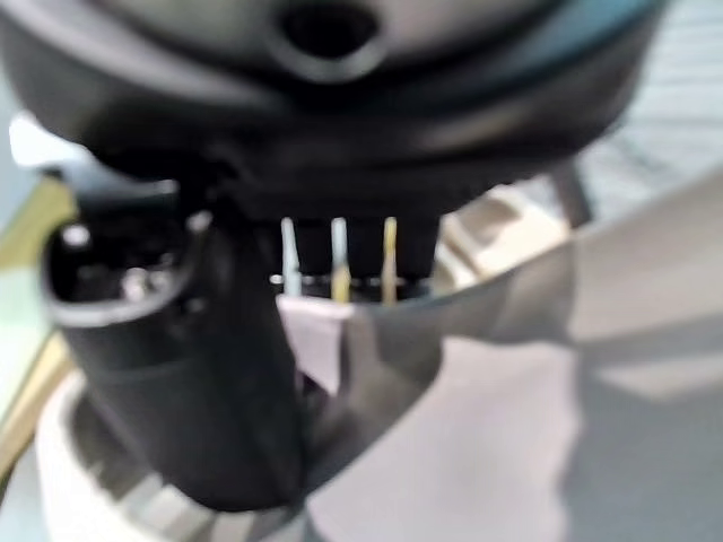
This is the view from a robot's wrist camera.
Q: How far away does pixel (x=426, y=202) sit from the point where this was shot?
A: 65 millimetres
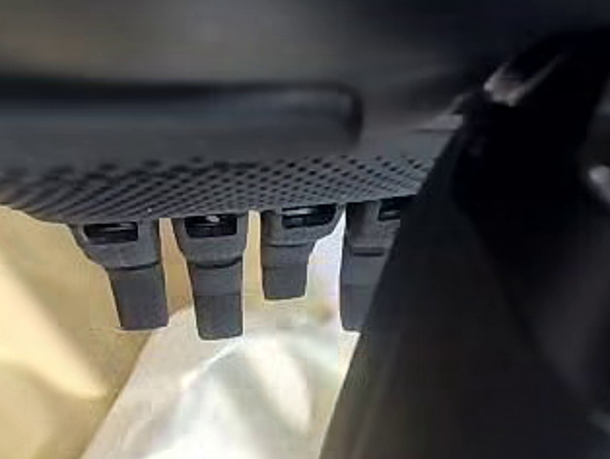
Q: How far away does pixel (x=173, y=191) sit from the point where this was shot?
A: 87 millimetres
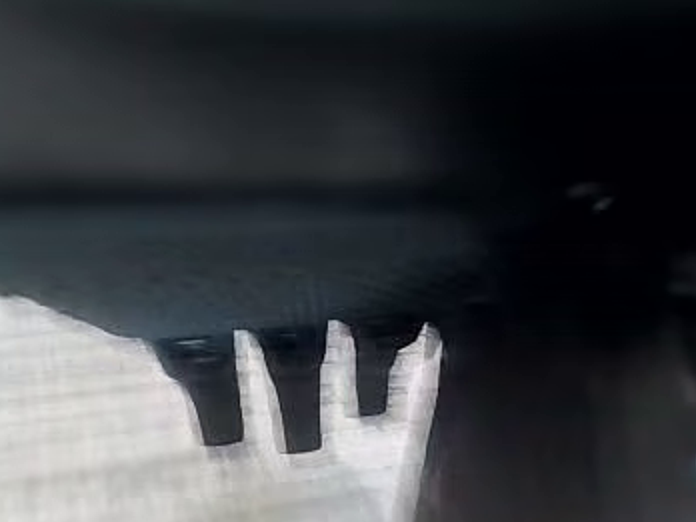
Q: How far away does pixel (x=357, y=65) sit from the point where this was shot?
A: 56 millimetres
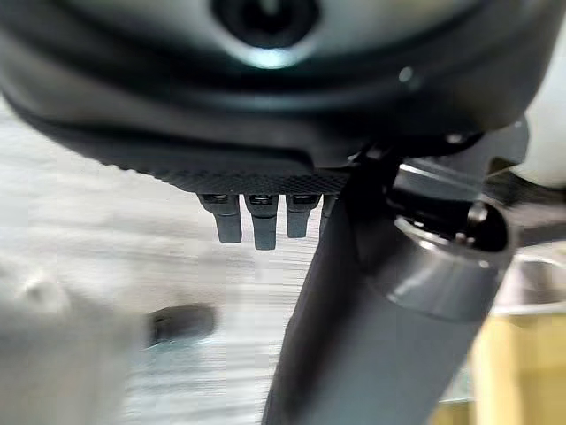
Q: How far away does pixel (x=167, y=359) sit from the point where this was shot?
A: 516 millimetres
